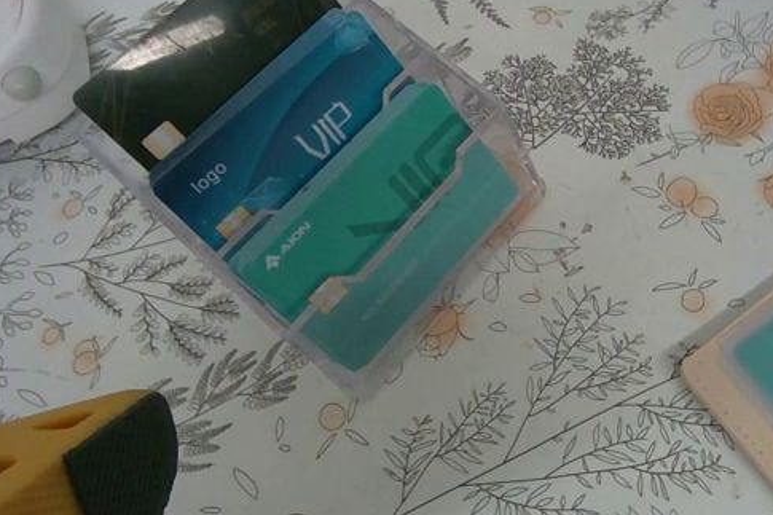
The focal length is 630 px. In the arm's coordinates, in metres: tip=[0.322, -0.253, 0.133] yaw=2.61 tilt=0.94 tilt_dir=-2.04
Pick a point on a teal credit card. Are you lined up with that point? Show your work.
Teal credit card: pixel (329, 231)
Going straight down, the gripper lands at: (513, 475)
Gap right in the image: about -0.054 m
Gap up in the image: about 0.069 m
Image right, in the arm's axes = (cos(yaw), sin(yaw)) = (cos(2.61), sin(2.61)) = (-0.862, 0.507)
Image up, in the arm's axes = (-sin(yaw), cos(yaw)) = (-0.507, -0.862)
Move = gap right * image right + gap up * image up = -0.054 * (-0.862, 0.507) + 0.069 * (-0.507, -0.862) = (0.012, -0.087) m
Target = tip + move = (0.322, -0.253) + (0.012, -0.087) = (0.334, -0.340) m
Distance to move = sqrt(0.012^2 + (-0.087)^2) = 0.088 m
Lined up (within 0.02 m)? 0.088 >= 0.02, so no
